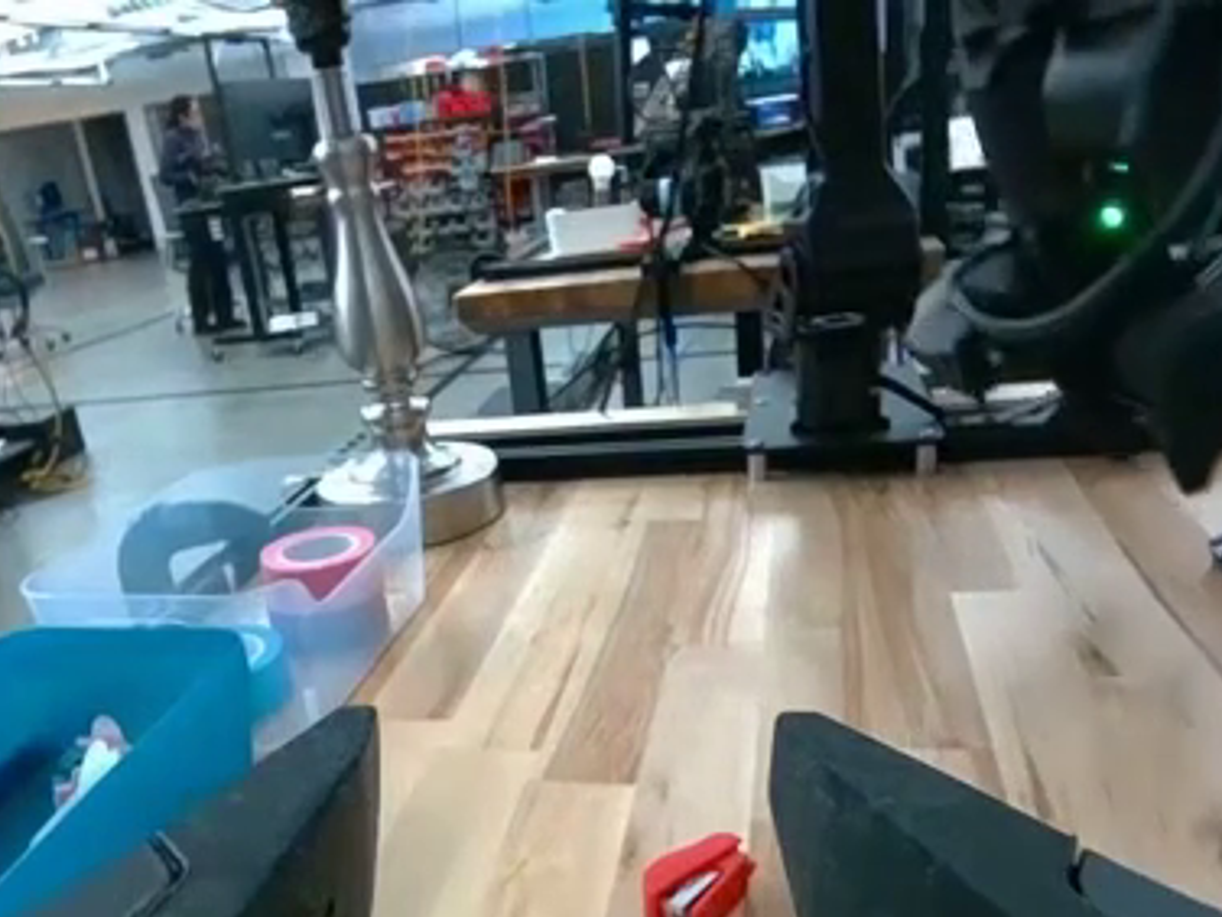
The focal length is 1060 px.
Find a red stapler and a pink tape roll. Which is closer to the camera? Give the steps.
Red stapler: pixel (697, 879), depth ≈ 35.0 cm
Pink tape roll: pixel (316, 554), depth ≈ 56.4 cm
Comparison: 35.0 < 56.4
Closer: red stapler
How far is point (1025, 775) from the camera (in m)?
0.40
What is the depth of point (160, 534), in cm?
68.2
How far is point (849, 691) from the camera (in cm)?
46.6
